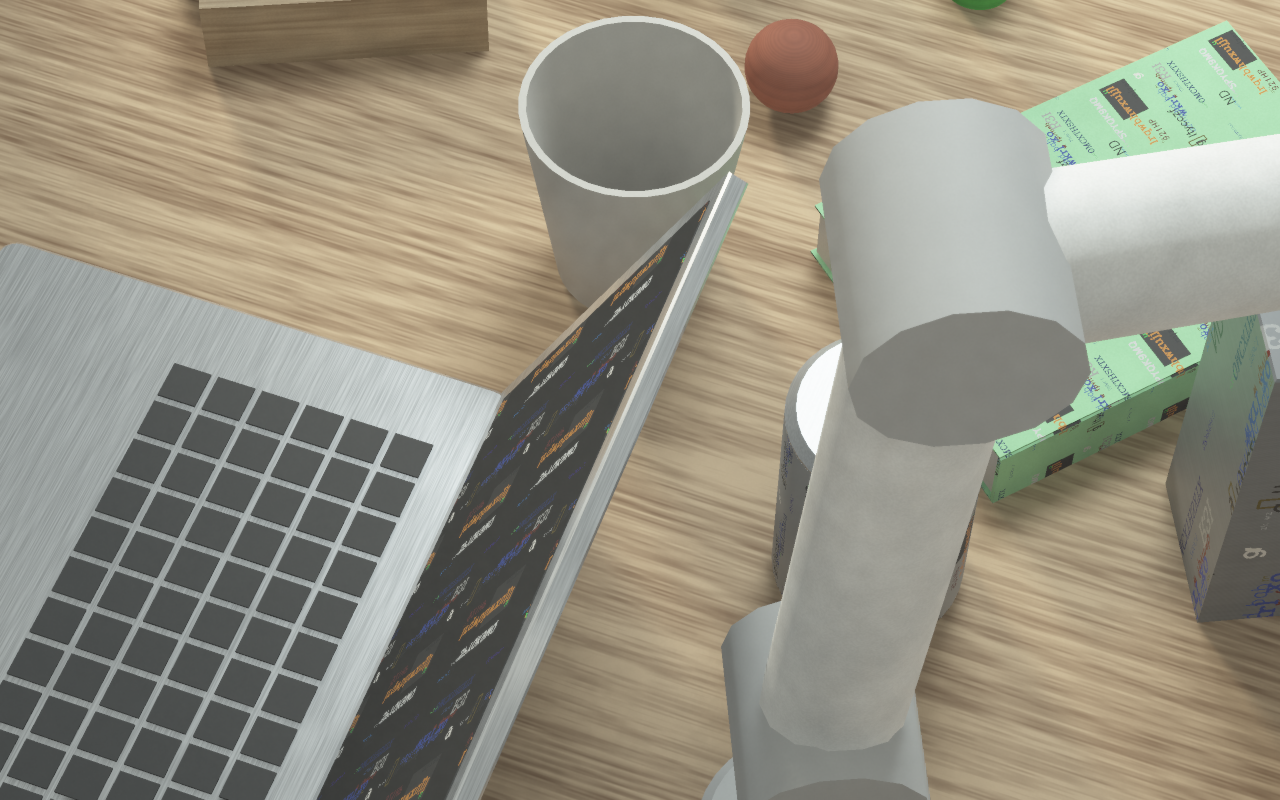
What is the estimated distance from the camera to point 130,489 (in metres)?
1.207

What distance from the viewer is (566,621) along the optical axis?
46.93 inches

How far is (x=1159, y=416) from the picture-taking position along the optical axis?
124.1cm

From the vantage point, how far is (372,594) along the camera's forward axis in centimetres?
118.4

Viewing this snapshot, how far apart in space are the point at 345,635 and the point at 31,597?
12.1cm

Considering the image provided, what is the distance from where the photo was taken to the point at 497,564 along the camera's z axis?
1.061 meters

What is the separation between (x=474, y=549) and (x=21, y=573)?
0.631ft

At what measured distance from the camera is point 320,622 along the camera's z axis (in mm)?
1176

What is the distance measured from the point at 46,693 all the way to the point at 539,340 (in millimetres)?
247

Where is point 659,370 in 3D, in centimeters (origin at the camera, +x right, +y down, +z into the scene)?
(0.6, -1.0, 102.4)

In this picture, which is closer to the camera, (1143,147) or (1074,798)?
(1074,798)

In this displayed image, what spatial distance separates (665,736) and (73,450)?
0.259 metres

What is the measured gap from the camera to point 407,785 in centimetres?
100.1

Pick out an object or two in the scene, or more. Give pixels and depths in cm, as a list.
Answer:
- cup [627, 137]: 127.4 cm

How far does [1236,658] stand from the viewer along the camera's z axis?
1186 mm

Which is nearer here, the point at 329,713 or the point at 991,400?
the point at 991,400

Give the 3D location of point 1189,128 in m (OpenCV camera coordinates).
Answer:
(0.227, -0.112, 1.286)

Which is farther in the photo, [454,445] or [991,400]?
[454,445]
